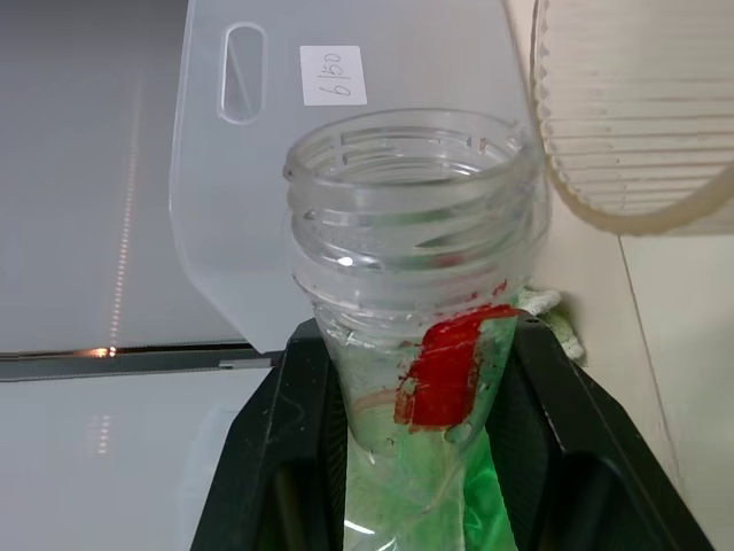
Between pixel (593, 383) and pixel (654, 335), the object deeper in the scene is pixel (654, 335).
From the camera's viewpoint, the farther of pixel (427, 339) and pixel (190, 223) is pixel (190, 223).
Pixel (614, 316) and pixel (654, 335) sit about 30 mm from each other.
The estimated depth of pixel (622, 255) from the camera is 217 mm.
